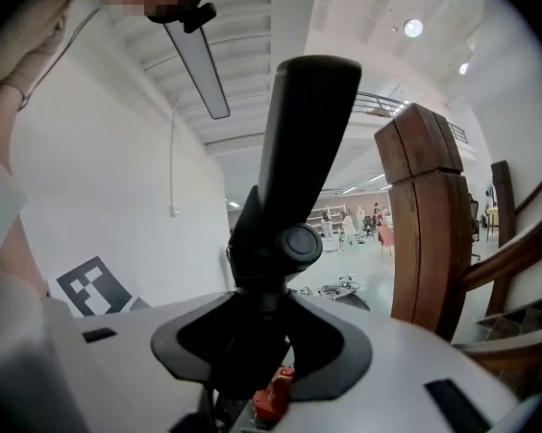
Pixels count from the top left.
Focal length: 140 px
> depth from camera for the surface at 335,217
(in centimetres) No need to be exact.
499 centimetres.
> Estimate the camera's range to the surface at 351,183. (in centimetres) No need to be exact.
475 centimetres.
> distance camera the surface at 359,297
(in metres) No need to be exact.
1.44 metres.
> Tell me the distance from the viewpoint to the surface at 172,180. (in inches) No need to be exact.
51 inches.
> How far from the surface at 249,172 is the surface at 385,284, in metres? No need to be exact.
3.89 metres.
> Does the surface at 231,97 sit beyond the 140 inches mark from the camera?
No.
